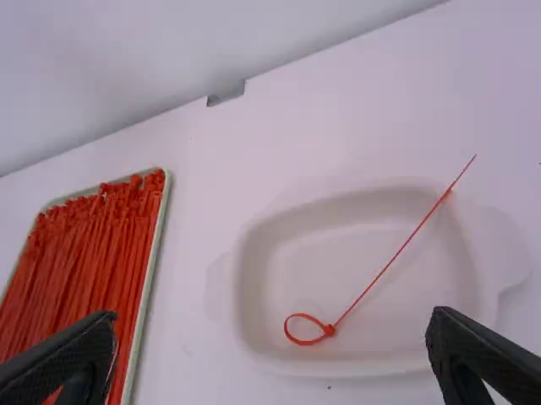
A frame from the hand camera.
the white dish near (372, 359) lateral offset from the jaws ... right: 6.8 cm
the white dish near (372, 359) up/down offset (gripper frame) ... down: 12.2 cm
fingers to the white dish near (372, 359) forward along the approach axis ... 8.9 cm
